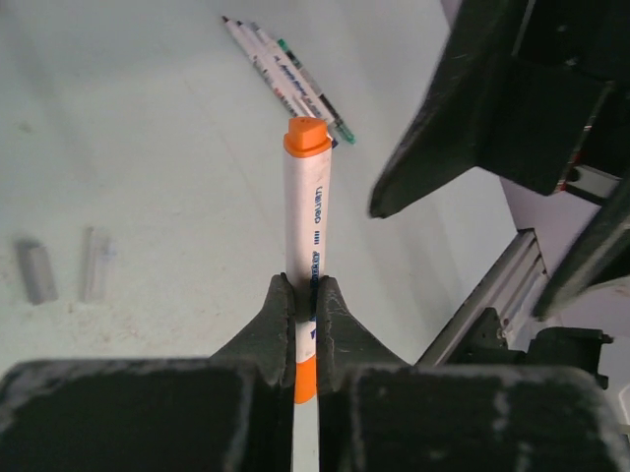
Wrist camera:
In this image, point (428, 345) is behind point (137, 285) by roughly 0.204 metres.
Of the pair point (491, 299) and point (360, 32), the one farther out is point (491, 299).
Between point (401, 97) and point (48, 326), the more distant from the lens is point (401, 97).
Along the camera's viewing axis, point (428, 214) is 0.497 metres out.
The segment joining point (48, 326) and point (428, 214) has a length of 0.394 metres.
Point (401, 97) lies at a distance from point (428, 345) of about 0.283 metres.
